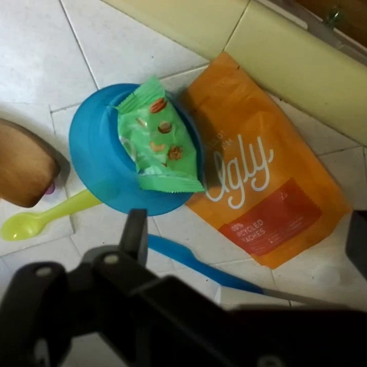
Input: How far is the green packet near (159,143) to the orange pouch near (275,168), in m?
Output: 0.107 m
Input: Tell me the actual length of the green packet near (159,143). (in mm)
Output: 94 mm
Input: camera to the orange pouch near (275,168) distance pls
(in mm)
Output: 328 mm
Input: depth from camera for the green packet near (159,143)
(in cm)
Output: 29.7 cm
